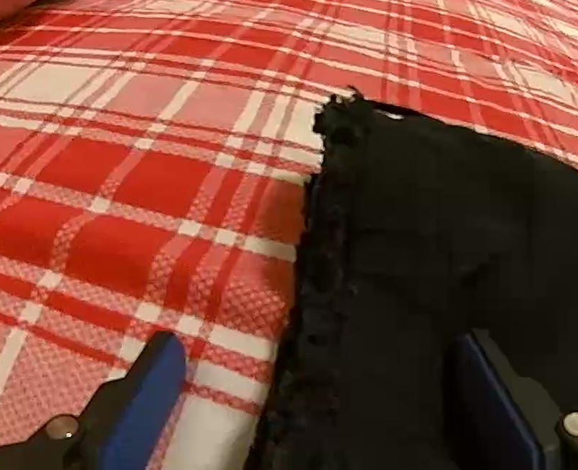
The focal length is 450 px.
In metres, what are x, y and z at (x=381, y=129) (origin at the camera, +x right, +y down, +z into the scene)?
(0.029, -0.033, 0.133)

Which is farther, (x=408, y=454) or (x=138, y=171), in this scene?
(x=138, y=171)

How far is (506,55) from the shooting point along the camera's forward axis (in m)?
0.344

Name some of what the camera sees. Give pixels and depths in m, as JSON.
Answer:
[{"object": "black pants", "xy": [473, 250], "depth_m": 0.118}, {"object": "bare plaid bedspread", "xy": [54, 178], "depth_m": 0.165}]

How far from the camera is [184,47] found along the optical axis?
0.262 meters

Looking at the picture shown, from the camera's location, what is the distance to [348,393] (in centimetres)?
9.7

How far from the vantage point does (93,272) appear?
13.7cm

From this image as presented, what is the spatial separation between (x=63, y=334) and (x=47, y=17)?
1.012ft

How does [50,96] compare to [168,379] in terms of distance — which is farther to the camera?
[50,96]

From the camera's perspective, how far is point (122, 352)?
120 mm

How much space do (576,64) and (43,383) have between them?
52.9 centimetres

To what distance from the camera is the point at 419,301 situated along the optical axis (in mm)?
109

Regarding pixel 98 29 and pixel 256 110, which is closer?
pixel 256 110

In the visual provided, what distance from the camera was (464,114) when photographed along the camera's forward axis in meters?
0.245

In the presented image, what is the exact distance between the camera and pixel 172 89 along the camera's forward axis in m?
0.223

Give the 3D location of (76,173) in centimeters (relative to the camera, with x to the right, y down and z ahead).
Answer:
(-8.9, -2.5, 16.9)

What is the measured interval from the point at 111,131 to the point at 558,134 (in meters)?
0.267

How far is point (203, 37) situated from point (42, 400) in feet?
0.814
